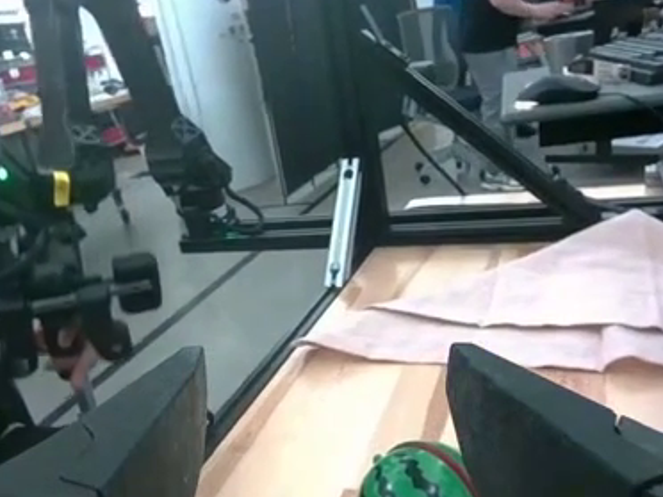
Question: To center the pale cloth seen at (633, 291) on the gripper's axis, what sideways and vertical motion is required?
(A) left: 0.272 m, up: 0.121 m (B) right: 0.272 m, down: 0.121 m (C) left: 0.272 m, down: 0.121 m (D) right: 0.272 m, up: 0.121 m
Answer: B

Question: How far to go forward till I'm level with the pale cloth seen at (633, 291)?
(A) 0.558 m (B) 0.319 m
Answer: B

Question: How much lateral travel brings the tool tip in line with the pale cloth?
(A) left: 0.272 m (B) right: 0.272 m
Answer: B

